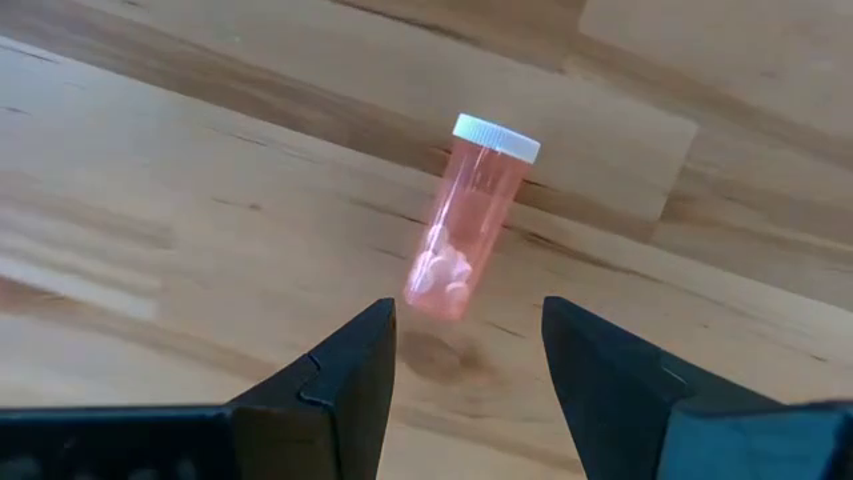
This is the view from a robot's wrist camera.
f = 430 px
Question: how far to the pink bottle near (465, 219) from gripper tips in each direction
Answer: 0.0 cm left; 1.1 cm up; 4.3 cm forward

